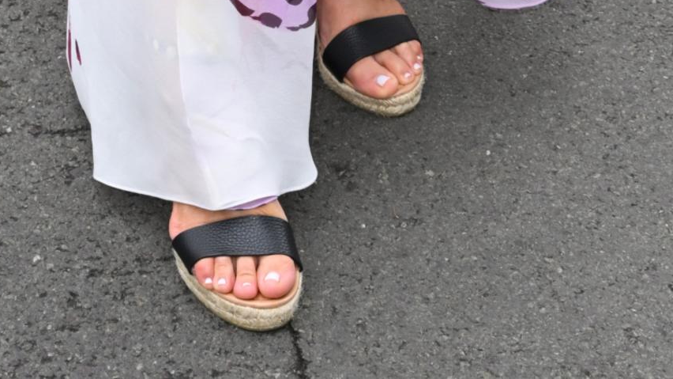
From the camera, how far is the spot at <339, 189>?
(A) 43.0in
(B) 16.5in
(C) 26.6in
(A) 43.0in

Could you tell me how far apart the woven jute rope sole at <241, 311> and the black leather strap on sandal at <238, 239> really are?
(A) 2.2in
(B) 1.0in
(A) 2.2in

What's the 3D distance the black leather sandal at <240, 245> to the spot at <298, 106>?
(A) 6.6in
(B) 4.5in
(B) 4.5in

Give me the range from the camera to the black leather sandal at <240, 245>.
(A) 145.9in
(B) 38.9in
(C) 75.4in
(B) 38.9in

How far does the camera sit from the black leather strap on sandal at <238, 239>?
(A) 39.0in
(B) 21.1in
(A) 39.0in

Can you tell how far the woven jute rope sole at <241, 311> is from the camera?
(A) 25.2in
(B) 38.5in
(B) 38.5in

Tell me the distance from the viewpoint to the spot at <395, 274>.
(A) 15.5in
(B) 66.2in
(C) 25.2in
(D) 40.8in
(D) 40.8in

